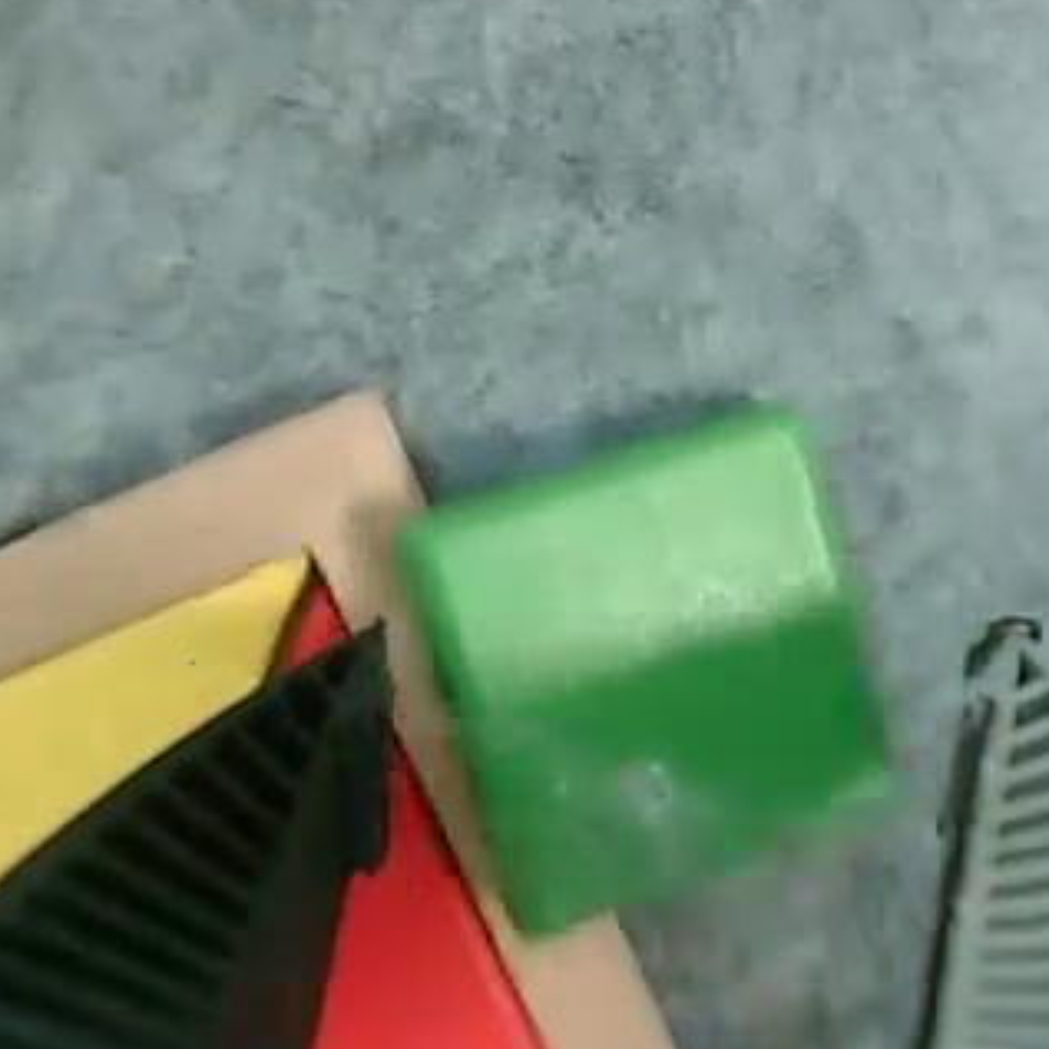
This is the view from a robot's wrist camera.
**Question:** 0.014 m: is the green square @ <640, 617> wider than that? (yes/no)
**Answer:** Yes

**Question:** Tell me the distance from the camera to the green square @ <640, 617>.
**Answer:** 0.120 m

